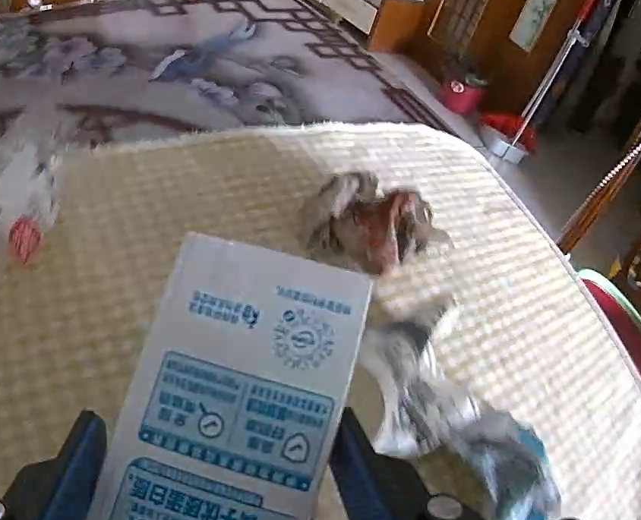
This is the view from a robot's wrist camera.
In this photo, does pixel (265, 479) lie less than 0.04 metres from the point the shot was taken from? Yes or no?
no
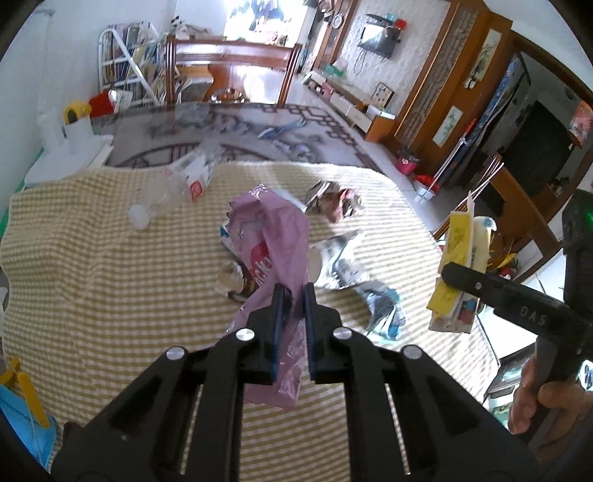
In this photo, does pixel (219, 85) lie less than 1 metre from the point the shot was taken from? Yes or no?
yes
